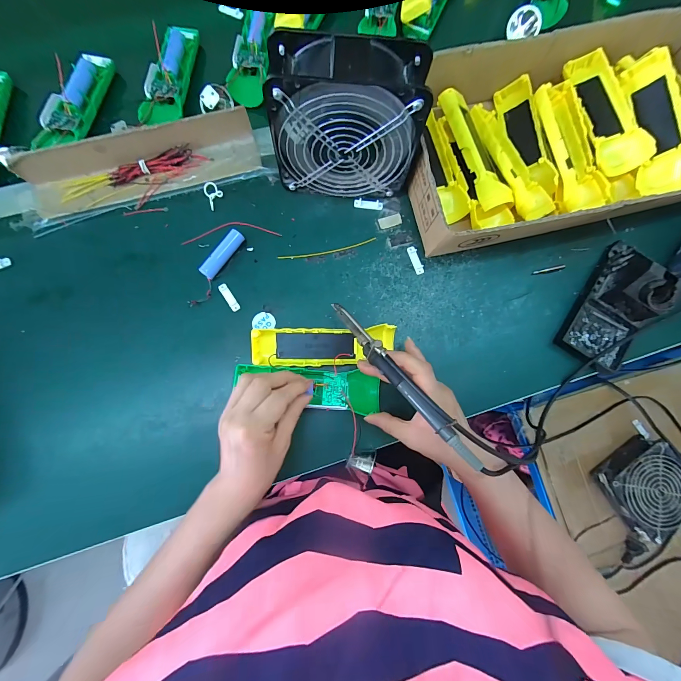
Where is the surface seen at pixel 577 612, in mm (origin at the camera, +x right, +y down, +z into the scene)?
(205, 235, 267)

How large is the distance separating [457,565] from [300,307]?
287 mm

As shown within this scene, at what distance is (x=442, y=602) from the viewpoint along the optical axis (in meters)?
0.187

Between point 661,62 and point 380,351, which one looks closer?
point 380,351

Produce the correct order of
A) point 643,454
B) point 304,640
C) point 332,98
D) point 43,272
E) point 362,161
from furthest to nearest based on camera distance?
point 643,454 → point 43,272 → point 362,161 → point 332,98 → point 304,640

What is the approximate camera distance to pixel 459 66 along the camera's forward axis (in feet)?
1.230

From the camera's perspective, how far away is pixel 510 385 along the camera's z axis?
374 mm

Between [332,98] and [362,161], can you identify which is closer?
[332,98]

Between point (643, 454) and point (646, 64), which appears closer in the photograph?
point (646, 64)

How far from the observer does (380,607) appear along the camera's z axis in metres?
0.183

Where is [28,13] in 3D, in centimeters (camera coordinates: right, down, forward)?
(-56.4, -59.2, 55.8)

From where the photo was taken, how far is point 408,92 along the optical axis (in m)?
0.267

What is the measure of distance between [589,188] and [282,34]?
37.6 centimetres

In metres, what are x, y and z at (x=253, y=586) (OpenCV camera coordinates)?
(-0.054, 0.152, 0.191)

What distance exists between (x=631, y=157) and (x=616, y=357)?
239mm

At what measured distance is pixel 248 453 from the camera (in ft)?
0.840

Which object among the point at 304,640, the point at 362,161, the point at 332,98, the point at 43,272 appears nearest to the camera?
the point at 304,640

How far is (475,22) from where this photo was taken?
77.5 cm

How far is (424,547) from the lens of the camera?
0.717 feet

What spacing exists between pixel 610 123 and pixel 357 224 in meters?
0.341

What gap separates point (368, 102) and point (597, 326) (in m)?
0.373

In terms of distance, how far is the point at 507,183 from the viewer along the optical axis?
1.226 ft

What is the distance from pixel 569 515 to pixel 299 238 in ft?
2.081
